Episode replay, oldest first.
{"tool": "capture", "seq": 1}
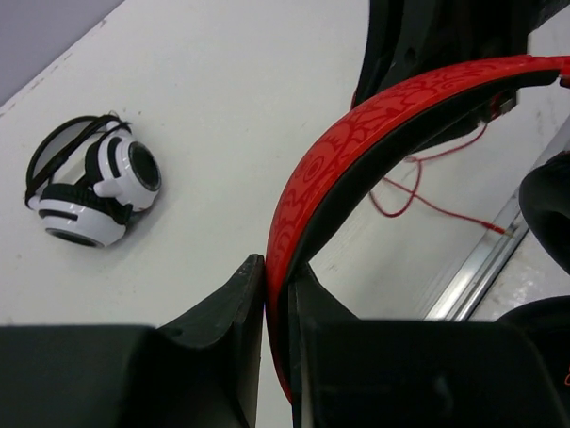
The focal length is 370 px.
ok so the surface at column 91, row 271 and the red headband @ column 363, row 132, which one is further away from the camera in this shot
the surface at column 91, row 271

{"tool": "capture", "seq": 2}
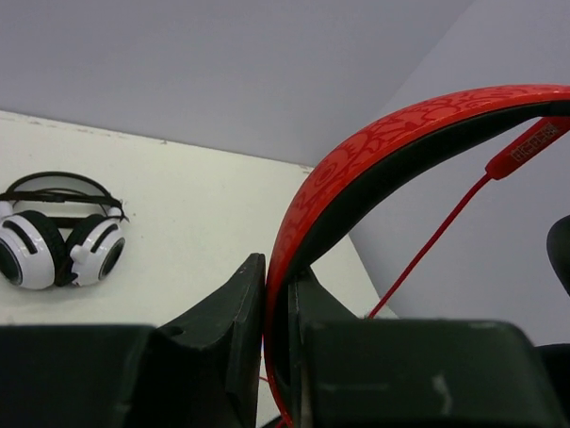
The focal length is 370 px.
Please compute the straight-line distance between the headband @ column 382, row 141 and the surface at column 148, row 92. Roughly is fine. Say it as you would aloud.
twenty-seven inches

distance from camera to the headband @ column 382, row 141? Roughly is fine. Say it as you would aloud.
four inches

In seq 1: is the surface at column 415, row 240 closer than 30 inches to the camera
yep

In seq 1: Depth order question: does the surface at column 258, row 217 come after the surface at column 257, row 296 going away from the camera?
yep

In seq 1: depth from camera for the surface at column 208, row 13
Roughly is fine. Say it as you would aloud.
twenty-four inches

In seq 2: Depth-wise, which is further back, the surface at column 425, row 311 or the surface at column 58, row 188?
the surface at column 425, row 311

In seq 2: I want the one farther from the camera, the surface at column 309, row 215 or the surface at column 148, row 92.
the surface at column 148, row 92

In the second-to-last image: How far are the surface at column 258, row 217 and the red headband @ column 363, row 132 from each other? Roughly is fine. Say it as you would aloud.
fifteen inches

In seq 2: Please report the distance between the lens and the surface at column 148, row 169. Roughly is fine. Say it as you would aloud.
twenty-eight inches

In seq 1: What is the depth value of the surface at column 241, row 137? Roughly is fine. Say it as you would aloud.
twenty-one inches

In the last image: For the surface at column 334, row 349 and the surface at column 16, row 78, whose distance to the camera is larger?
the surface at column 16, row 78

